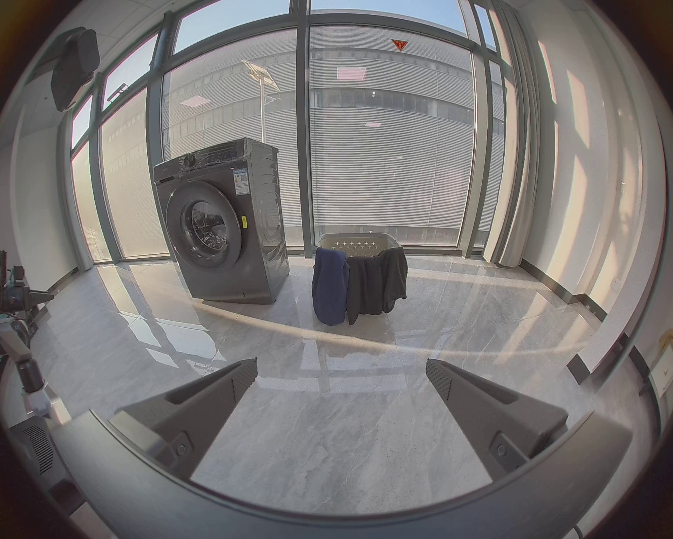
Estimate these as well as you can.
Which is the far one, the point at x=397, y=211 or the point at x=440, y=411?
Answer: the point at x=397, y=211
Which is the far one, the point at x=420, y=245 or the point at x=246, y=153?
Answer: the point at x=420, y=245
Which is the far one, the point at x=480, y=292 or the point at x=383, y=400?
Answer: the point at x=480, y=292
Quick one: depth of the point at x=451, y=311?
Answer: 35.9 inches
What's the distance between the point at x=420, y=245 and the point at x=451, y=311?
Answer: 35.2 inches
